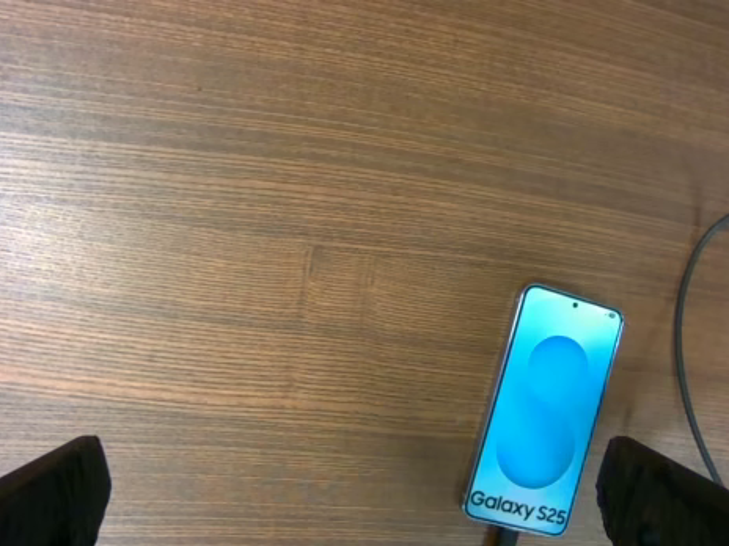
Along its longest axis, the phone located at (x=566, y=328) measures 5.7in.
